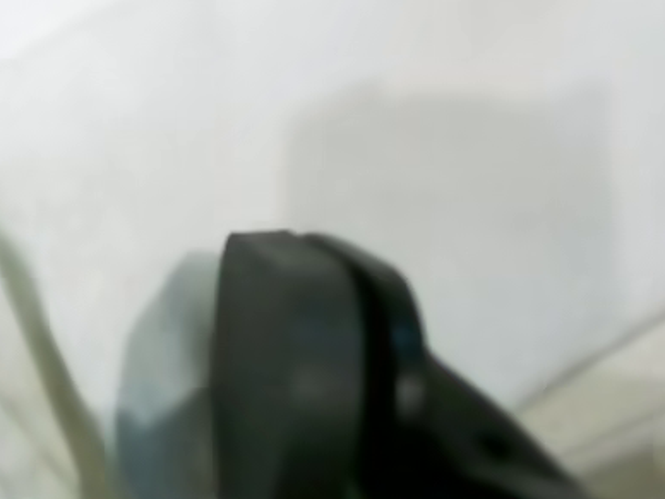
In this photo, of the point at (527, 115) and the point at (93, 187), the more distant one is the point at (527, 115).
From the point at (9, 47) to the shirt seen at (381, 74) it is 2 inches.
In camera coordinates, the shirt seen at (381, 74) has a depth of 6 inches.
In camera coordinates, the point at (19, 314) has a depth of 6 inches.
